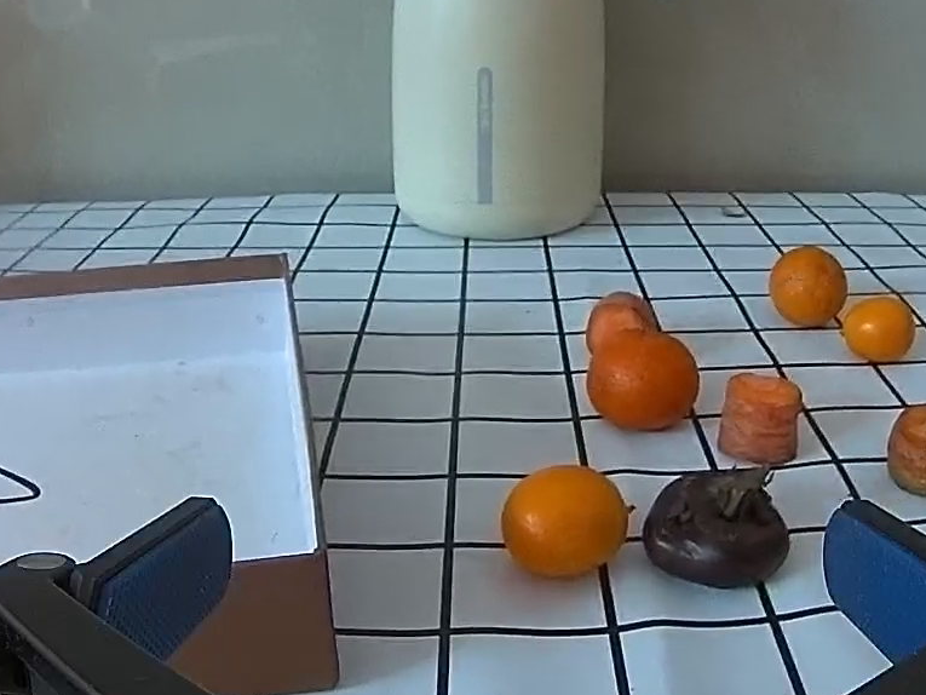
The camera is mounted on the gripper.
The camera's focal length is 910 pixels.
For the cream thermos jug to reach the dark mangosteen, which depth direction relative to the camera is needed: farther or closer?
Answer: closer
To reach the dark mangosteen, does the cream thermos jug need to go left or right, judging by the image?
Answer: right
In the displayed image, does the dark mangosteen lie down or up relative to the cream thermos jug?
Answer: down
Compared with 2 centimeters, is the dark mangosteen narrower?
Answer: No.
